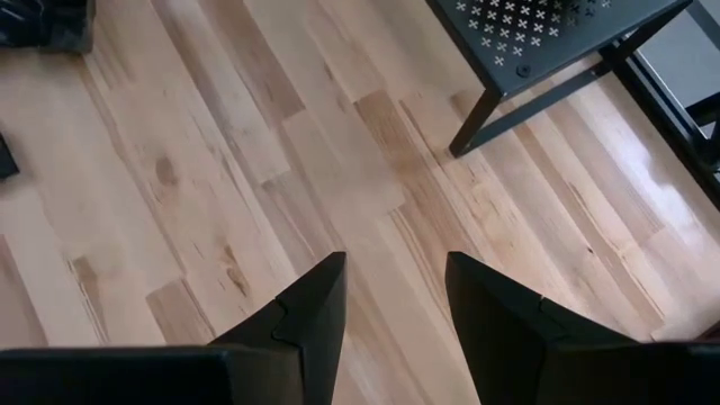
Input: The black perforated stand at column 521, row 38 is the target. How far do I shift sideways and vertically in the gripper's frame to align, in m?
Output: right by 0.096 meters; up by 0.074 meters
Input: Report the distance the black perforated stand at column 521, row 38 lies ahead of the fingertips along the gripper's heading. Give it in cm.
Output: about 18.0 centimeters
